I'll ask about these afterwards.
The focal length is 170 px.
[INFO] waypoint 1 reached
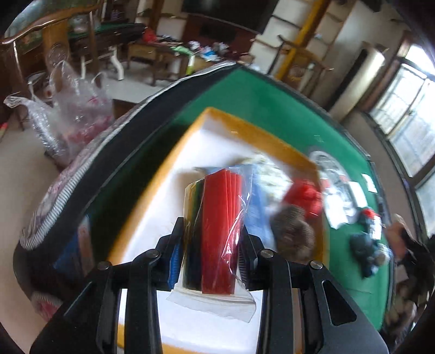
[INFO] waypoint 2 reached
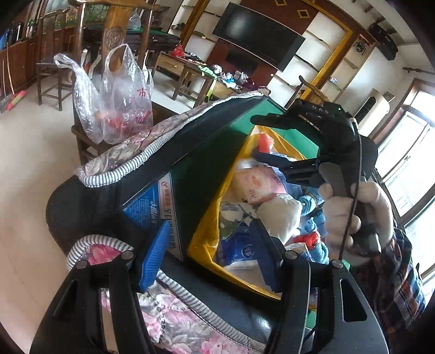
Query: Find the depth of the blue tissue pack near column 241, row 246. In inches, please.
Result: Approx. 5.9 in
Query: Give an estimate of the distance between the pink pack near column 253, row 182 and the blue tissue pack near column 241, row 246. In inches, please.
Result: Approx. 3.7 in
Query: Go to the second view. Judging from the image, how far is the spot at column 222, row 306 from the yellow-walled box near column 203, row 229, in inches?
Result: Approx. 3.0 in
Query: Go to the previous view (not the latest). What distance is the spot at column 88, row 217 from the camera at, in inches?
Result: Approx. 6.1 in
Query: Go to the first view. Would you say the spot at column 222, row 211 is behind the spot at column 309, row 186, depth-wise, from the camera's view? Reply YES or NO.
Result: NO
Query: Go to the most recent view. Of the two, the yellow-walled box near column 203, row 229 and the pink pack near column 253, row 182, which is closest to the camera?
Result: The yellow-walled box
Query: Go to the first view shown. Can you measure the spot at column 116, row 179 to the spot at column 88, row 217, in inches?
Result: Approx. 2.4 in
